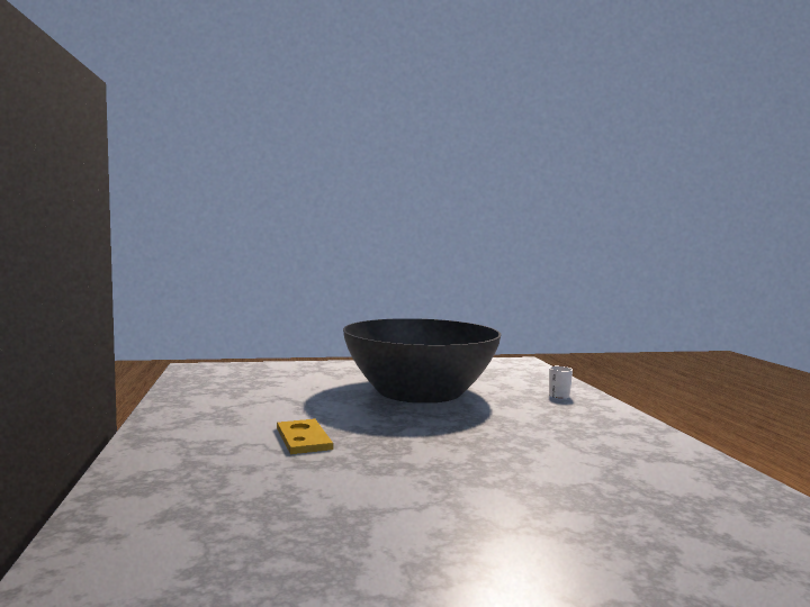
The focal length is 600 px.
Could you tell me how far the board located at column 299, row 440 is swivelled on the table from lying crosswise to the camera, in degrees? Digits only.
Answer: 69
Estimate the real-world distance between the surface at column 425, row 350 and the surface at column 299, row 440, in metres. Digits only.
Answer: 0.21
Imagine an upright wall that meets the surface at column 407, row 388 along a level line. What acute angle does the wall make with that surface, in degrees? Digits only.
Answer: 38
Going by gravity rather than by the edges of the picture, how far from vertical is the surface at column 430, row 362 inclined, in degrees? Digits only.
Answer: 22
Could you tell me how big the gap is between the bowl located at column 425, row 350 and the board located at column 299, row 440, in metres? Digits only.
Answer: 0.13
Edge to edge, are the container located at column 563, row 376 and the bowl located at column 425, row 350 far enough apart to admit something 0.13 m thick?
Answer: No
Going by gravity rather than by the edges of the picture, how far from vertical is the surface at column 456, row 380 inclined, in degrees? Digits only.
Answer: 34
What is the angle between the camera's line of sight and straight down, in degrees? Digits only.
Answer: 83
